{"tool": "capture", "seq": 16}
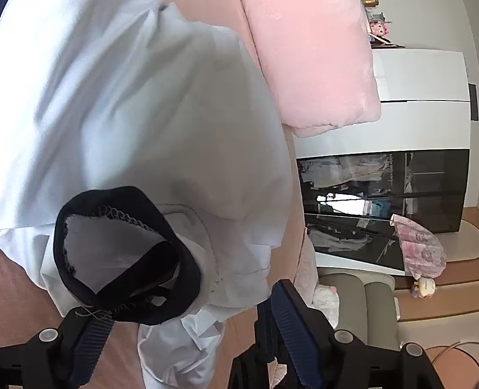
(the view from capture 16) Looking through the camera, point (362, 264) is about 214.8 centimeters away.
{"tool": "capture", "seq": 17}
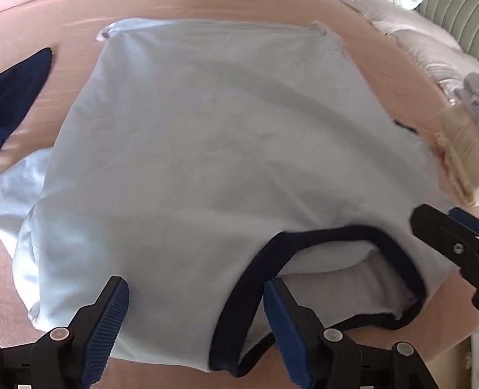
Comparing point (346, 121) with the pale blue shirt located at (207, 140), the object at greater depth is point (346, 121).
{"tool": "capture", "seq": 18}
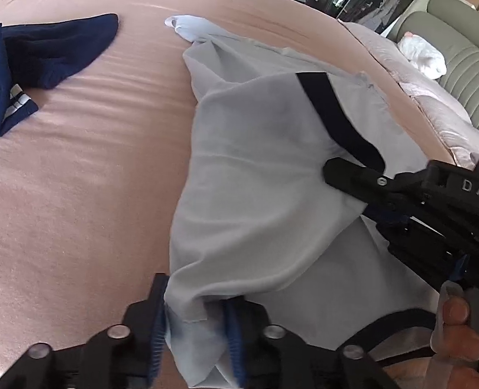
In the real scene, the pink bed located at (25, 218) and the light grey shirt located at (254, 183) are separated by 13.1 centimeters, point to point.
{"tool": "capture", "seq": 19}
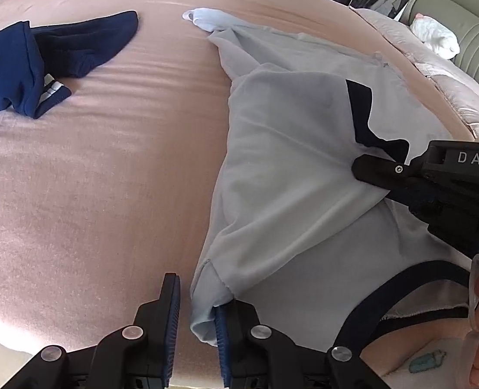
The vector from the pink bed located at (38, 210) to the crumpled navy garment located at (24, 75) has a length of 12.1 centimeters.
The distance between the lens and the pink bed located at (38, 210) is 12.1 centimeters.
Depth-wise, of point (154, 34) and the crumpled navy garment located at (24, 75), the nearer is the crumpled navy garment located at (24, 75).
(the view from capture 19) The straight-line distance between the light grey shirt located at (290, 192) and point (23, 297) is 15.0 centimeters.
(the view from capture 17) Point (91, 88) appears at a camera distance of 22.5 centimeters.
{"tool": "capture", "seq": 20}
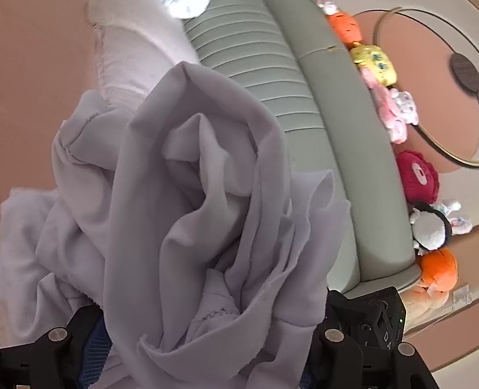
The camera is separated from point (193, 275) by 8.1 centimeters.
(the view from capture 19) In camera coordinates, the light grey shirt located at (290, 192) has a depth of 14.0 centimeters.
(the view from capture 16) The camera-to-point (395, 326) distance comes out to 115.8 centimeters.
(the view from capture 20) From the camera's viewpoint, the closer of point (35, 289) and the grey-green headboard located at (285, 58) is point (35, 289).
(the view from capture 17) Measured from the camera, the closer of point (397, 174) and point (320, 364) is point (320, 364).
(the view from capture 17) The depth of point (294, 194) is 17.7 centimeters.
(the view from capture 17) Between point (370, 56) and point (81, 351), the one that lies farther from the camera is point (370, 56).
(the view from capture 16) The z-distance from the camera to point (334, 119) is 70.4 centimeters.
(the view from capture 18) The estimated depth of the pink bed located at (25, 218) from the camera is 11.5 centimeters.
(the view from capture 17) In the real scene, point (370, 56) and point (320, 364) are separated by 53.0 centimeters, point to point.
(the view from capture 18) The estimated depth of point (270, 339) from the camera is 7.2 centimeters.
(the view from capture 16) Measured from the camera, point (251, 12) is 62.4 centimeters away.
